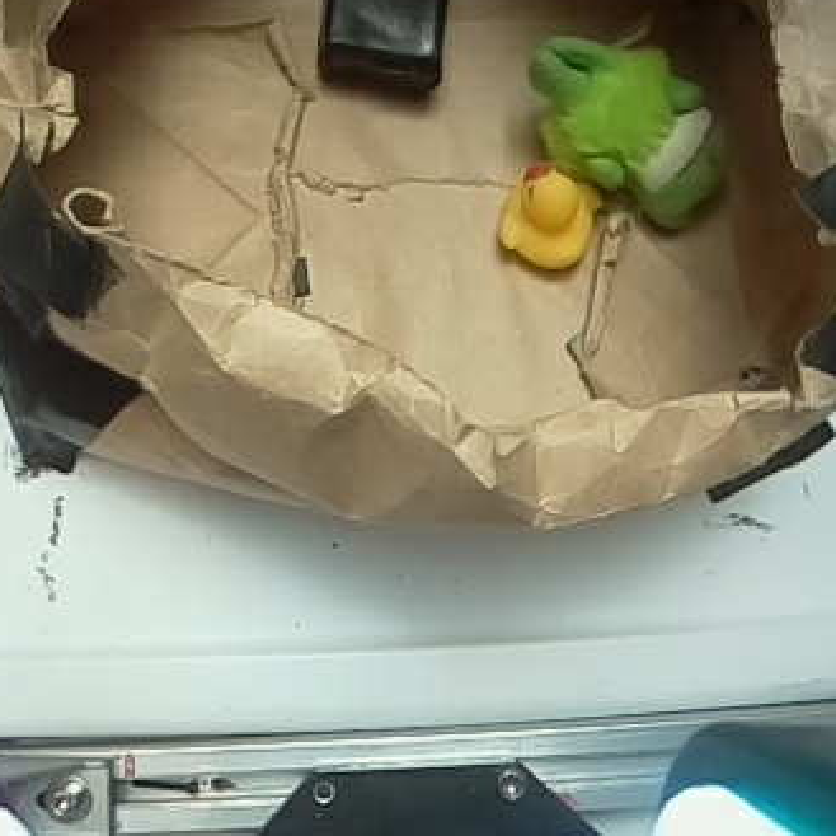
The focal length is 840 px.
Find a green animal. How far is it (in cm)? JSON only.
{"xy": [626, 125], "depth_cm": 26.8}
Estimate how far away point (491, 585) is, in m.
0.294
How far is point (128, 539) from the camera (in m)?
0.296
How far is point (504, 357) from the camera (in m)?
0.292
